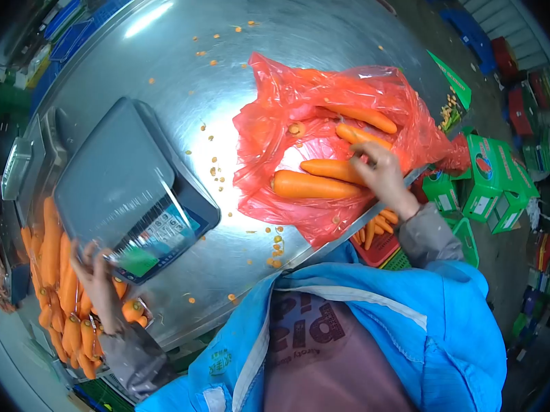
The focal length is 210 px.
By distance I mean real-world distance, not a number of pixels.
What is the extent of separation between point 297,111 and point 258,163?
20.3cm

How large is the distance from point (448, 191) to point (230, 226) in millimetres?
1001

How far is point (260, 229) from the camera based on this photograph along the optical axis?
0.463 metres

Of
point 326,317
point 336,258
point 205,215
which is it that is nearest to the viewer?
point 326,317

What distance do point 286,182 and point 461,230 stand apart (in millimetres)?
1000

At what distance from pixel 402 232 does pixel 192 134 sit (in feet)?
1.536

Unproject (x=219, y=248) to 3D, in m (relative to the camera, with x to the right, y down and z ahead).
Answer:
(-0.126, 0.097, 0.463)

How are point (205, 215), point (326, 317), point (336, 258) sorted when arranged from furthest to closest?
point (336, 258)
point (205, 215)
point (326, 317)

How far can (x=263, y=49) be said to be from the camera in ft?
1.389

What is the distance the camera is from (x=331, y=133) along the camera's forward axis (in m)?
0.437

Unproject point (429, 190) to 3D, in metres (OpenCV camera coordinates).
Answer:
(0.766, -0.080, 0.839)

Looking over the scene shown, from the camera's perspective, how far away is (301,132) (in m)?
0.436

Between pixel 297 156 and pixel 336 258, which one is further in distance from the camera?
pixel 336 258

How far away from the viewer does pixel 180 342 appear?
0.442 m

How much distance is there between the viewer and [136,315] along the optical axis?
41.0cm

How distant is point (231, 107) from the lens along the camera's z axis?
0.435 meters

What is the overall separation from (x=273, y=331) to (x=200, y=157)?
15.01 inches

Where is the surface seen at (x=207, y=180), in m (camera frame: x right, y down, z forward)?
(-0.149, -0.057, 0.449)

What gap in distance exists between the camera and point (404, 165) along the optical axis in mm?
399

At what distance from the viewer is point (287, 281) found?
0.313 m

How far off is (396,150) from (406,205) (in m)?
0.165

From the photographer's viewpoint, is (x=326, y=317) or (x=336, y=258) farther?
(x=336, y=258)
